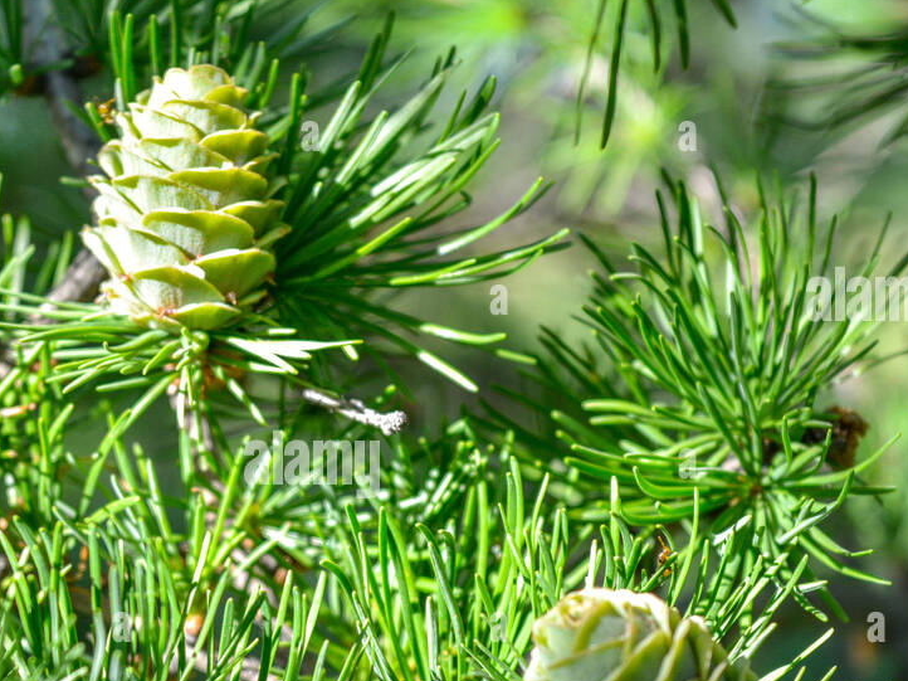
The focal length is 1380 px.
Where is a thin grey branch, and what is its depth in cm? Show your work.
Position in the image: (359, 410)
Edge pixels: (301, 392), (405, 427)
Apparent span = √((405 - 301)² + (427 - 392)²) = 110 px
Physical span ≈ 1.4 cm
Depth = focal length × physical span / apparent span = 1380 × 1.4 / 110 = 17.6 cm
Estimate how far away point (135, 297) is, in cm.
17.7
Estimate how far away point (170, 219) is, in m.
0.173
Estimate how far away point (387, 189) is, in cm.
18.8
